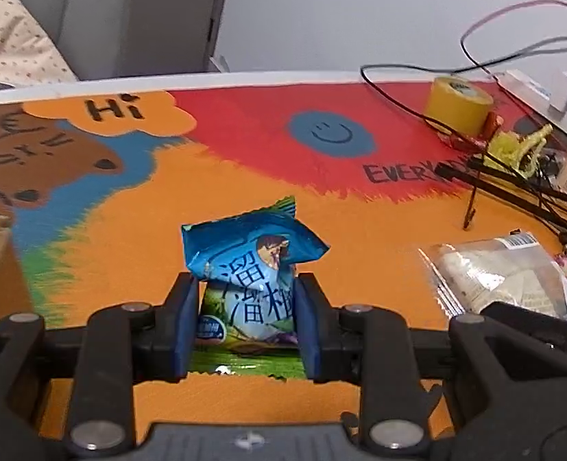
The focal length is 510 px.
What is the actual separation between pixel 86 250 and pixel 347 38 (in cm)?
122.5

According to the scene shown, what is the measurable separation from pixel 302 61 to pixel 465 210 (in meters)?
1.239

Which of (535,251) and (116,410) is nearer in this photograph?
(116,410)

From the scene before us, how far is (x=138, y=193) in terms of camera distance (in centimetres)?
38.8

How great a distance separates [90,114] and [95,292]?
0.724 feet

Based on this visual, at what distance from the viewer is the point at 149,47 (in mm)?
2011

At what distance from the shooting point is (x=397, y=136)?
56.8 cm

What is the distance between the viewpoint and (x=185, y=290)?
0.128 m

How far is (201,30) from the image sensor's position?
6.800ft

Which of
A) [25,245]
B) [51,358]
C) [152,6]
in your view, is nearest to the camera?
[51,358]

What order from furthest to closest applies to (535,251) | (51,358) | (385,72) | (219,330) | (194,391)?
(385,72)
(194,391)
(535,251)
(219,330)
(51,358)

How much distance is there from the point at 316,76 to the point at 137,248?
1.292 ft

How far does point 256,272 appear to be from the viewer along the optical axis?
144mm

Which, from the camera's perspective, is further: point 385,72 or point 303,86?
point 385,72

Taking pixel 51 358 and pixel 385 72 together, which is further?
pixel 385 72

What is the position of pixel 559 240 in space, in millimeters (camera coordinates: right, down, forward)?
(290, 18, 483)

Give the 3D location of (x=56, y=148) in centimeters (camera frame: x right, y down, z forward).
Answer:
(-19.4, -6.7, 40.3)

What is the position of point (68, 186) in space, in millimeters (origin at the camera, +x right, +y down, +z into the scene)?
(-165, -31, 370)

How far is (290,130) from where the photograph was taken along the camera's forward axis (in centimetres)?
51.8

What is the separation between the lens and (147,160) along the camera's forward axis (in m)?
0.421

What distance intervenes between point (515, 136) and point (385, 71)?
24.3 cm

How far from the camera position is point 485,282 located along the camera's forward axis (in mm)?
196

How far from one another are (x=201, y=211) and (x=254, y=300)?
0.257 m
